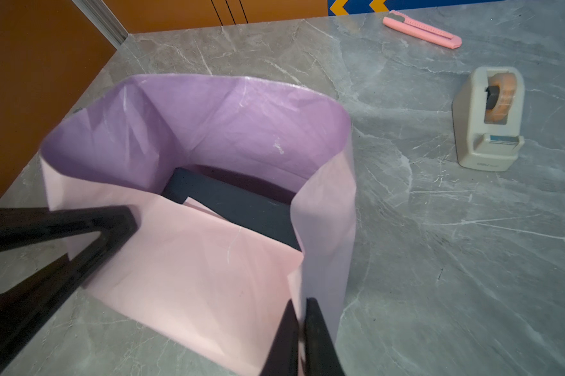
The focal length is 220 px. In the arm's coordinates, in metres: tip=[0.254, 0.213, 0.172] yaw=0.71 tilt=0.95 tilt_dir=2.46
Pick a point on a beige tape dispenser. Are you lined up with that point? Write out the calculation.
Beige tape dispenser: pixel (488, 103)
Going straight down, the gripper lands at: (333, 303)
Gap right in the picture ≈ 0.199 m
Gap up in the picture ≈ 0.197 m
Picture right, in the arm's axes = (cos(yaw), sin(yaw)) = (cos(0.71), sin(0.71)) = (0.758, 0.652)
Picture up, in the arm's axes = (-sin(yaw), cos(yaw)) = (-0.652, 0.758)
Move = gap right × picture right + gap up × picture up = 0.199 × (0.758, 0.652) + 0.197 × (-0.652, 0.758) = (0.022, 0.279) m
Goal = tip + move = (0.254, 0.213) + (0.022, 0.279) = (0.276, 0.492) m
Distance to move = √(0.022² + 0.279²) = 0.280 m
Lined up (within 0.02 m)? 0.280 ≥ 0.02, so no
